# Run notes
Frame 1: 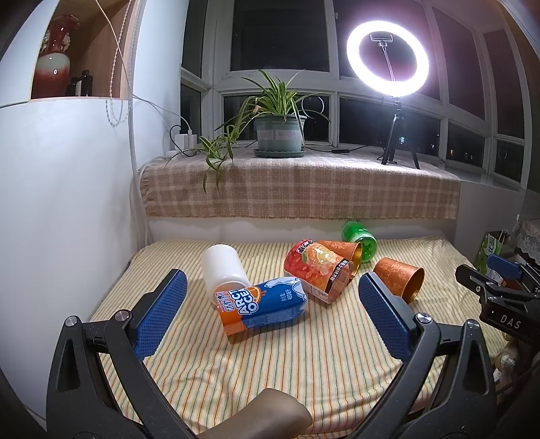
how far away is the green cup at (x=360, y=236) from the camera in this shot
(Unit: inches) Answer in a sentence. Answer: The camera is separated from the green cup at (x=360, y=236) by 15.9 inches.
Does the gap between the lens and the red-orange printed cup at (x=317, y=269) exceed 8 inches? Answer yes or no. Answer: Yes
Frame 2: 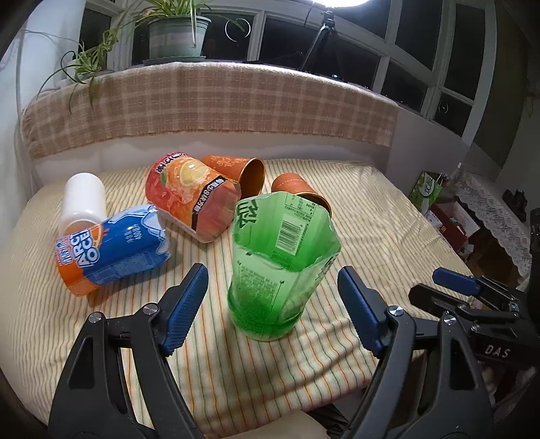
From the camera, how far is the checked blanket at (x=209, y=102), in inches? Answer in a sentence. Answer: The checked blanket at (x=209, y=102) sits 12.7 inches from the camera.
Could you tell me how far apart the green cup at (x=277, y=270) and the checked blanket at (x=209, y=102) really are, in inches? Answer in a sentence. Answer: A string stretched from the green cup at (x=277, y=270) to the checked blanket at (x=209, y=102) would measure 13.4 inches.
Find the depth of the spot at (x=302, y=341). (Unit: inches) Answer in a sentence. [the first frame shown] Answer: The distance between the camera and the spot at (x=302, y=341) comes out to 9.8 inches.
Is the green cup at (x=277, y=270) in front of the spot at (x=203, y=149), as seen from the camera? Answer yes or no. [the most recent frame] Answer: Yes
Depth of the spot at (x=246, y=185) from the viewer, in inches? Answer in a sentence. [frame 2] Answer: From where the picture was taken, the spot at (x=246, y=185) is about 12.5 inches away.
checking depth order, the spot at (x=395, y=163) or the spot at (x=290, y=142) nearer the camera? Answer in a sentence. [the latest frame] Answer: Between the spot at (x=395, y=163) and the spot at (x=290, y=142), the one that comes first in depth is the spot at (x=290, y=142).
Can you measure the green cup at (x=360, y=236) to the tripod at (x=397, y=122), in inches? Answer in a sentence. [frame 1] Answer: Measured in 3D, the distance from the green cup at (x=360, y=236) to the tripod at (x=397, y=122) is 14.3 inches.
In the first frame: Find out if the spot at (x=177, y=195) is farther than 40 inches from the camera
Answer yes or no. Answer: No
